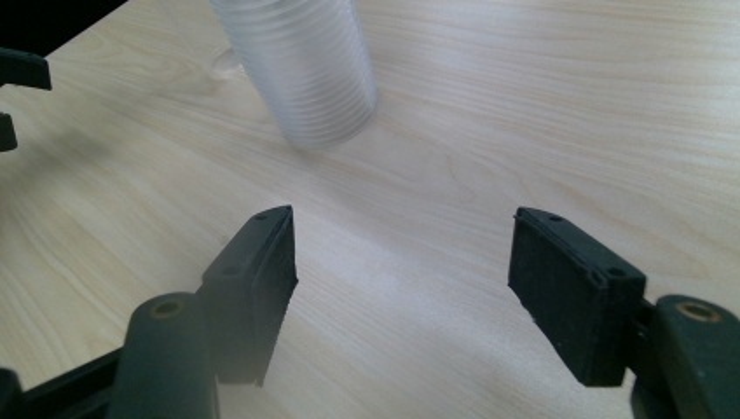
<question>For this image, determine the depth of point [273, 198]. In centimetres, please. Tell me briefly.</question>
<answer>The distance between the lens and point [273, 198] is 22.3 centimetres.</answer>
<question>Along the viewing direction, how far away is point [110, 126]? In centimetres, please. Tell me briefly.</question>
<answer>Point [110, 126] sits 31.3 centimetres from the camera.</answer>
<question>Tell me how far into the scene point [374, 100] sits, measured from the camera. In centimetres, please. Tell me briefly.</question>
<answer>Point [374, 100] is at a depth of 24.1 centimetres.</answer>
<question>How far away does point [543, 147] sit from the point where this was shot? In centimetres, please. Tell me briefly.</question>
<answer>The camera is separated from point [543, 147] by 19.8 centimetres.</answer>
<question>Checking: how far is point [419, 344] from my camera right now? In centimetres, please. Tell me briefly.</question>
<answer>Point [419, 344] has a depth from the camera of 15.7 centimetres.</answer>
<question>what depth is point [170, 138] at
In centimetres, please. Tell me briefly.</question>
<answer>By my estimate, point [170, 138] is 28.2 centimetres from the camera.</answer>
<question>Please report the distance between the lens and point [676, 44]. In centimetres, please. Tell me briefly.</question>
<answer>Point [676, 44] appears at a camera distance of 21.7 centimetres.</answer>
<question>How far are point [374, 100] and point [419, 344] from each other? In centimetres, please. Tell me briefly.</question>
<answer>Point [374, 100] and point [419, 344] are 15.2 centimetres apart.</answer>
